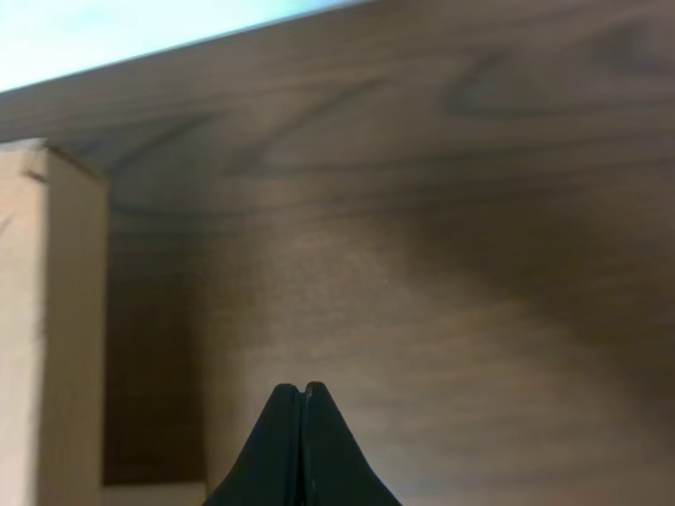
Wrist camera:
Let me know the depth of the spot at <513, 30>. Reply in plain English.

It's roughly 291 mm from the lens.

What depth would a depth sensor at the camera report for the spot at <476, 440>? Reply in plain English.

Depth: 235 mm.

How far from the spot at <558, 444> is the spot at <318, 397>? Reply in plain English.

About 194 mm apart.

